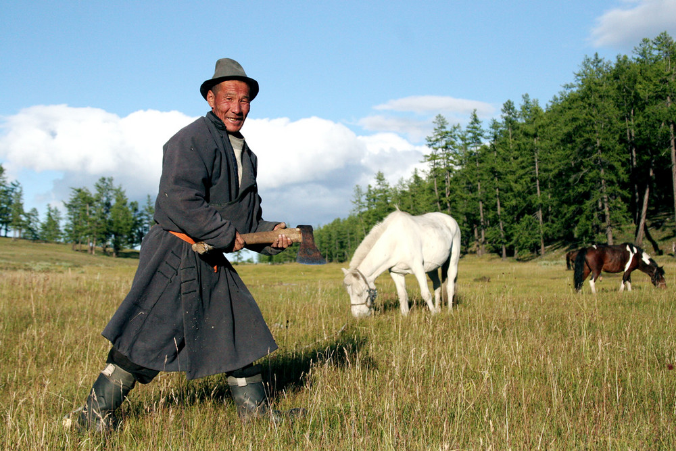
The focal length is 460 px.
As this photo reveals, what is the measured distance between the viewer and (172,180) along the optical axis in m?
3.17

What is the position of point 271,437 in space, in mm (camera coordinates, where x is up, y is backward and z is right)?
(-1387, -2994, -435)

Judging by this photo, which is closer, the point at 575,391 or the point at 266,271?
the point at 575,391

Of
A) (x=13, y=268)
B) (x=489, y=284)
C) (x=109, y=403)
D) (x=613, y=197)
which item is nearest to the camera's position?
(x=109, y=403)

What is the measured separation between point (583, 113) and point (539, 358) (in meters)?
42.6

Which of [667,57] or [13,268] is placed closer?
[13,268]

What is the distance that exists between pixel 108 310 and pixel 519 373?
801 cm

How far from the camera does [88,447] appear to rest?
9.59ft

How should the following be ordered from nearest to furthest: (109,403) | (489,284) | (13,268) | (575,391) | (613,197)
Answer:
(109,403) < (575,391) < (489,284) < (13,268) < (613,197)

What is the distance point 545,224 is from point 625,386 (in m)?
47.2

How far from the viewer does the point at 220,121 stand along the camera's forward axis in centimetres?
357

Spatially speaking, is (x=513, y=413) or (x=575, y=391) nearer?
(x=513, y=413)

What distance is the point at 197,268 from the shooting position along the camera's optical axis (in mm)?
3330

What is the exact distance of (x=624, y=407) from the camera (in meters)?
3.61

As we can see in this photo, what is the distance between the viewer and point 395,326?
6809 mm

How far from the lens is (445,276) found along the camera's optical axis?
11828 mm

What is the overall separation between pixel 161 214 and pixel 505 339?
15.6 ft

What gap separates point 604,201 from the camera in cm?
4141

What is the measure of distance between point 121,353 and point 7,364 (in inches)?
132

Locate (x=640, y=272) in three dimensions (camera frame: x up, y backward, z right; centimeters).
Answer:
(-249, -2416, 1595)

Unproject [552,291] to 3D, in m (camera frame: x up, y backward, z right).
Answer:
(-2.09, -14.47, 6.78)

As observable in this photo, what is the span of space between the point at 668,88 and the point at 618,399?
144ft

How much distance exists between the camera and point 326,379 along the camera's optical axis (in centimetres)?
416
